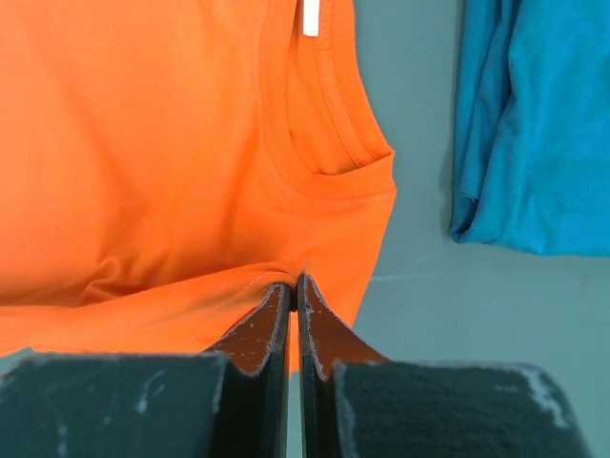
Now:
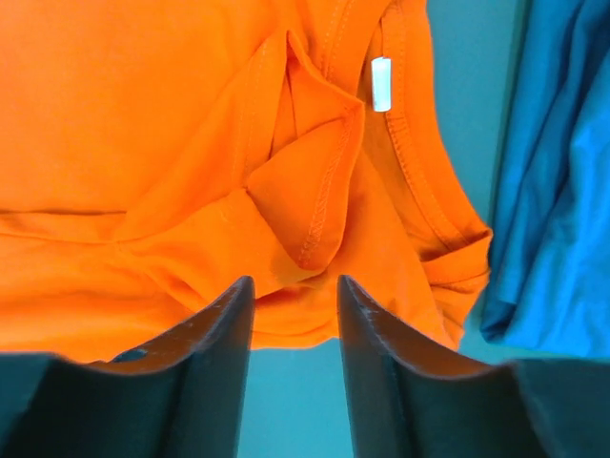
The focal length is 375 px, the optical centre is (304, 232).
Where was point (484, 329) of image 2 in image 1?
[454, 233]
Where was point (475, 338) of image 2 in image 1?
[444, 244]
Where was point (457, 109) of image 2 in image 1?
[418, 45]
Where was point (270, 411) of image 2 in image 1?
hidden
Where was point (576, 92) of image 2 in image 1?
[508, 20]
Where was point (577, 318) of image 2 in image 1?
[531, 211]
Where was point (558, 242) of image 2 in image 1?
[506, 137]
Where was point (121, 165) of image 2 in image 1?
[131, 70]
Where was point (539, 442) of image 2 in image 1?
on the gripper
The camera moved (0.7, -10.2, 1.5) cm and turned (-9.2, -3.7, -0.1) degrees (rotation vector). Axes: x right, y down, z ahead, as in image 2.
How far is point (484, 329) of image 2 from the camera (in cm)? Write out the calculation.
Match in image 1: (454, 233)
Lens distortion: small
Corrected for the turn = (454, 233) rotated by (9.2, 3.7, 0.1) degrees = (485, 172)
Shift in y = 172 - 329 = -157 px
Pixels from centre = 172 - 232 = -60 px
Depth = (focal length * move down - pixels from centre * move ahead) / shift = (375 * (-10.2) - (-60) * 1.5) / (-157) = (-3825 - (-90)) / (-157) = -3735 / (-157) = 23.8 cm
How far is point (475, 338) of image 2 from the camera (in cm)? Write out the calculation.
Match in image 1: (444, 244)
Lens distortion: small
Corrected for the turn = (444, 244) rotated by (9.2, 3.7, 0.1) degrees = (474, 183)
Shift in y = 183 - 338 = -155 px
Pixels from centre = 183 - 232 = -49 px
Depth = (focal length * move down - pixels from centre * move ahead) / shift = (375 * (-10.2) - (-49) * 1.5) / (-155) = (-3825 - (-73.5)) / (-155) = -3751.5 / (-155) = 24.2 cm
